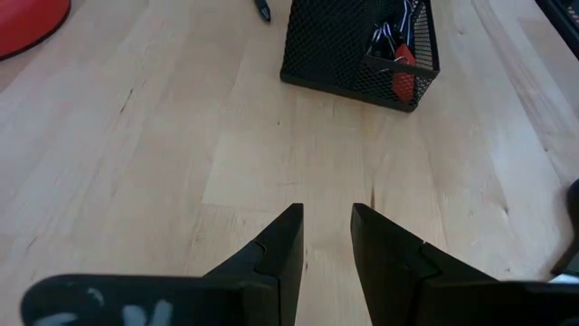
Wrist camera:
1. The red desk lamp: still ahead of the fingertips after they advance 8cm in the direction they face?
Yep
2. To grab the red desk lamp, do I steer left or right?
Left
